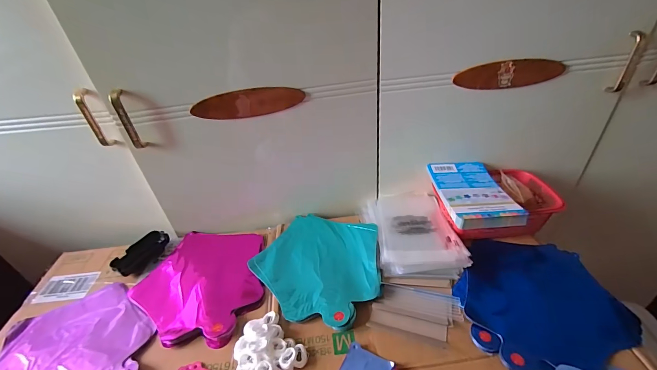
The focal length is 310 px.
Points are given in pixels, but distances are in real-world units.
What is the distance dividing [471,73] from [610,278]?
52.04 inches

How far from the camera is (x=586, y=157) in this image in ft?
2.26

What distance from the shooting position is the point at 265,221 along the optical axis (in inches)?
29.63

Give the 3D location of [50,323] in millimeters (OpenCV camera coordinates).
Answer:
(-485, 242, 541)

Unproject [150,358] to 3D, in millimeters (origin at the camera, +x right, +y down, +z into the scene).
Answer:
(-273, 266, 476)

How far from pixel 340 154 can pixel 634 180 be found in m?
1.15

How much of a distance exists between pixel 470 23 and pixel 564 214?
118.8cm

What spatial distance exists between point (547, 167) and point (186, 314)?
83.9 centimetres

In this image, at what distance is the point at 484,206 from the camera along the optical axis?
0.54 metres

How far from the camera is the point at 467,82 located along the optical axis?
563 millimetres

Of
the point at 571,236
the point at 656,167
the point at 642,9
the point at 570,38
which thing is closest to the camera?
the point at 642,9

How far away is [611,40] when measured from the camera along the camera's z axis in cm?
56.3

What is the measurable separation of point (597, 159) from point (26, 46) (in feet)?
7.89

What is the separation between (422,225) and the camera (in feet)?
2.05

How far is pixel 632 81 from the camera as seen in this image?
58.9 centimetres

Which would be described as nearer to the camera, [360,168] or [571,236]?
[360,168]

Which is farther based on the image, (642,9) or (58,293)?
(58,293)

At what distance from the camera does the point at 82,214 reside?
1042 mm

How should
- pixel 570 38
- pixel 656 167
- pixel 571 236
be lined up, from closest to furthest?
pixel 570 38 → pixel 656 167 → pixel 571 236

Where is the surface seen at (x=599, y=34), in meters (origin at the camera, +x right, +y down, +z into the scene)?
(0.501, -0.278, 0.572)

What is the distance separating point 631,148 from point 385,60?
1.04m

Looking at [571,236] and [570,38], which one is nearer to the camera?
[570,38]

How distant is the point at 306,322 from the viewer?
0.50m
